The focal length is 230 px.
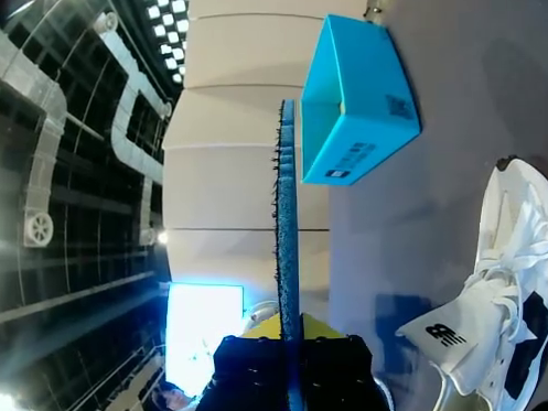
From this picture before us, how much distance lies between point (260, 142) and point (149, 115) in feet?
16.917

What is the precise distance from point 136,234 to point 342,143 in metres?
6.160

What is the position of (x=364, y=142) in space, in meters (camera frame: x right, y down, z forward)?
(0.160, -0.116, 0.386)

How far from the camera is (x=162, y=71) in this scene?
4.798m

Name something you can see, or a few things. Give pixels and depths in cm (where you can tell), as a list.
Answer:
- teal shoebox (361, 103): 31.4 cm
- white shoe (498, 290)

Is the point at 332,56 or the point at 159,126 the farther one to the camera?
the point at 159,126

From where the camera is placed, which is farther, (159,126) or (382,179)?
(159,126)

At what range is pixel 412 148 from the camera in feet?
1.134

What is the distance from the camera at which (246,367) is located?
0.063 m

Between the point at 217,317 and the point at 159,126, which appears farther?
the point at 159,126

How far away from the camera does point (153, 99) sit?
5255mm

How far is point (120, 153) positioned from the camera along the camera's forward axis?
450.9 centimetres

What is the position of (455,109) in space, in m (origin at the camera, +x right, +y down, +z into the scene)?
(0.244, -0.143, 0.228)

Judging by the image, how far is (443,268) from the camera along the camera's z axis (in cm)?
25.7

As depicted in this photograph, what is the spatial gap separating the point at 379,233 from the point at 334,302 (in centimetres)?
41.1

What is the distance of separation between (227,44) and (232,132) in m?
0.920

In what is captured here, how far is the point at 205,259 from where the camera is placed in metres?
1.861

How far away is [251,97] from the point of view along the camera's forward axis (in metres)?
1.978
